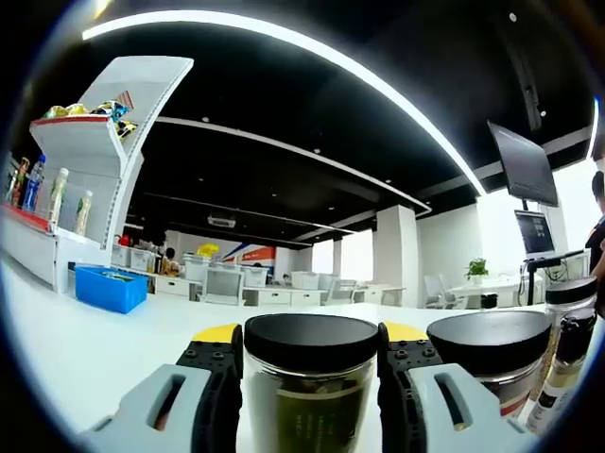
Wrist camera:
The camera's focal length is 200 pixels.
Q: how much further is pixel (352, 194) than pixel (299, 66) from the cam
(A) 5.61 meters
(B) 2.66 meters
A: (B)
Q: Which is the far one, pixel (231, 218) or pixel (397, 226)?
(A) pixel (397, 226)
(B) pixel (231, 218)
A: (B)
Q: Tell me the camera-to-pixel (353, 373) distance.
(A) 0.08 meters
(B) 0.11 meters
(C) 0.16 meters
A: (A)
